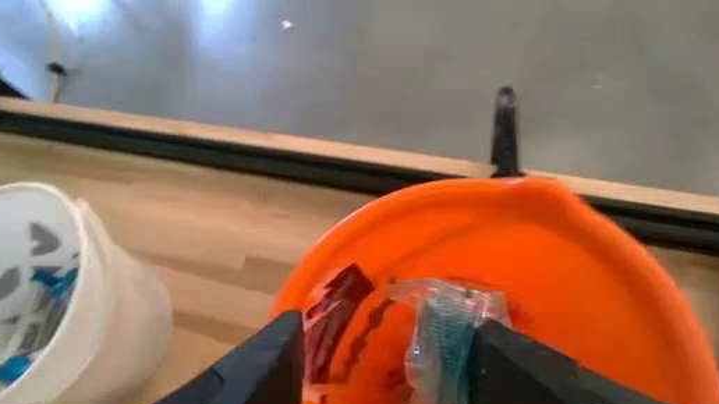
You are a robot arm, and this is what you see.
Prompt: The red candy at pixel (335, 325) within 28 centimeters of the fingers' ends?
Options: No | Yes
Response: Yes

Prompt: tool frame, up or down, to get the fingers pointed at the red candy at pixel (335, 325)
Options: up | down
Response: down

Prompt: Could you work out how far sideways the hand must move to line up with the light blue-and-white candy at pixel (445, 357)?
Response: 0.6 inches to the right

